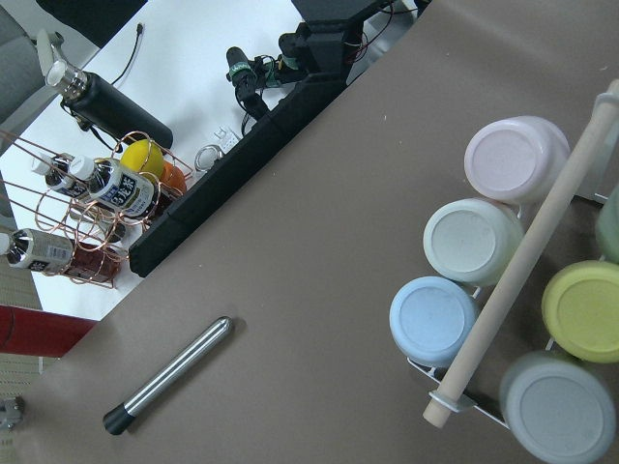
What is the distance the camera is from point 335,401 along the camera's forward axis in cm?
47.9

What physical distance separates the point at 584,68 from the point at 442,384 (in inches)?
15.54

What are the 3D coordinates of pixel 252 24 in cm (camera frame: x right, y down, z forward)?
(-11.0, -40.5, 86.7)

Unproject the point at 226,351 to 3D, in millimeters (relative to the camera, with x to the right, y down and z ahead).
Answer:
(-102, 143, 552)

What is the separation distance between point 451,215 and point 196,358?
371mm

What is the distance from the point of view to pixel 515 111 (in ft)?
1.621

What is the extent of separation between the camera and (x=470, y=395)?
1.404ft

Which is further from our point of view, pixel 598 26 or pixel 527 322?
pixel 598 26

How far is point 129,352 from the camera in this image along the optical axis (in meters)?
0.616

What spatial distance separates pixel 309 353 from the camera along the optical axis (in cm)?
50.7

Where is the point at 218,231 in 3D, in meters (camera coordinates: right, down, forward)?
(-0.126, -0.004, 0.615)

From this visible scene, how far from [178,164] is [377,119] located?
1.395 ft

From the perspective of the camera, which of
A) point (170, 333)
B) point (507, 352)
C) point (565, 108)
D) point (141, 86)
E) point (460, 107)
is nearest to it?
point (507, 352)

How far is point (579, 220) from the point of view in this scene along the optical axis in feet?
1.426

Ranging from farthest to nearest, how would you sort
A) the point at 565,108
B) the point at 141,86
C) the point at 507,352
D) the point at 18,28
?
1. the point at 18,28
2. the point at 141,86
3. the point at 565,108
4. the point at 507,352

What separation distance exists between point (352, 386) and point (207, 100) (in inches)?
24.12

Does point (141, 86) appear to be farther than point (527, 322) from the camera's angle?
Yes

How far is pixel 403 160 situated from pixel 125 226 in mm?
547

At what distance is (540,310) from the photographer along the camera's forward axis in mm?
425

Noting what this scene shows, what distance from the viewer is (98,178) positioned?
0.620 metres

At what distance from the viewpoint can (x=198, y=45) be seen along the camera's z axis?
3.008ft

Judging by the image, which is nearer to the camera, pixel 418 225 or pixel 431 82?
pixel 418 225

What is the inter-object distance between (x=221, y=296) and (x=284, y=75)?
1.298 ft
